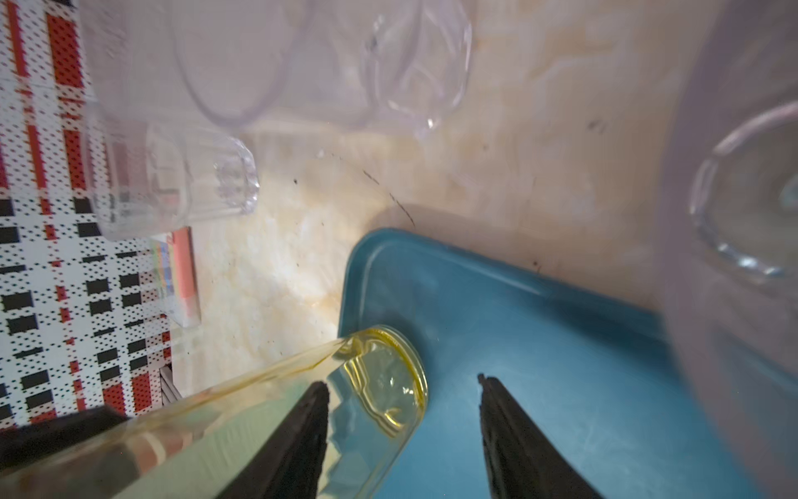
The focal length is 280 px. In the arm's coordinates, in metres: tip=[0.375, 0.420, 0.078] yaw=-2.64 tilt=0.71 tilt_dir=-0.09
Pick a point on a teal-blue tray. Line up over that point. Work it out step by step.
Teal-blue tray: pixel (575, 350)
Going straight down, the gripper lands at: (469, 344)
Offset right in the image: about 0.045 m
Offset up in the image: about 0.009 m, after correcting for the viewing angle (in raw pixels, the point is below the landing spot)
Image right, in the arm's axes = (cos(yaw), sin(yaw)) = (cos(-2.64), sin(-2.64)) = (-0.877, -0.481)
Image up, in the arm's axes = (-sin(yaw), cos(yaw)) = (0.481, -0.877)
Move = offset right * image right + offset up * image up = 0.045 * (-0.877, -0.481) + 0.009 * (0.481, -0.877) = (-0.035, -0.030) m
New position = tip + move = (0.375, 0.420) + (-0.035, -0.030) = (0.340, 0.390) m
Distance to move = sqrt((-0.035)^2 + (-0.030)^2) = 0.046 m
Lined up to begin with (within 0.02 m)? 0.046 >= 0.02, so no
